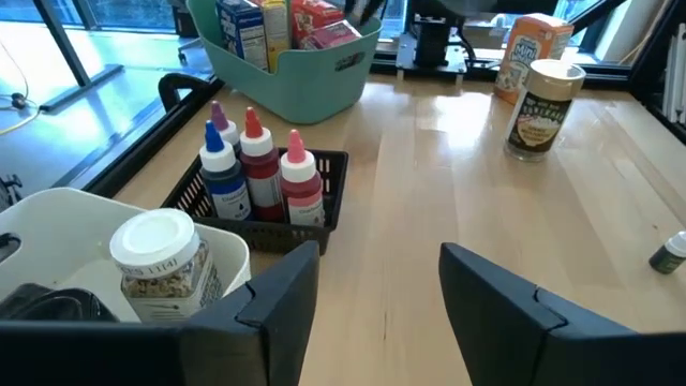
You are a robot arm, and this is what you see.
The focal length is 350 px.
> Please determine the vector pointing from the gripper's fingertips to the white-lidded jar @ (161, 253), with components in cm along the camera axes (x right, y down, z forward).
[-10.9, 1.1, 7.5]
